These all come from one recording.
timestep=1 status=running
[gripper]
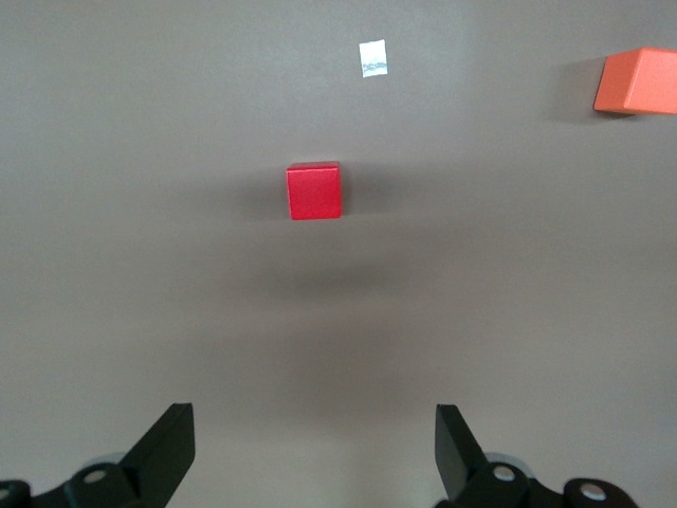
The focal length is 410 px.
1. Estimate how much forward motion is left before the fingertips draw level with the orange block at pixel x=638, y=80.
approx. 8.1 in
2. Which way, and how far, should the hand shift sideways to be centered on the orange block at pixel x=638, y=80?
right by 10.5 in
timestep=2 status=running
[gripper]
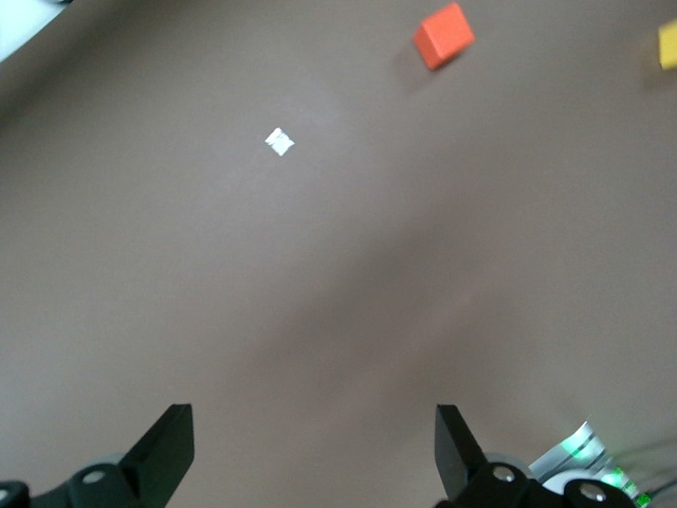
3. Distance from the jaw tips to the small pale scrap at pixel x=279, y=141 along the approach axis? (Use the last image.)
approx. 15.7 in
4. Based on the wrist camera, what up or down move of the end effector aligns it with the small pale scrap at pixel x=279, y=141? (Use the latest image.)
up by 7.3 in
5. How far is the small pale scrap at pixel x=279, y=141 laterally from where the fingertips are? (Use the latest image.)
left by 2.9 in
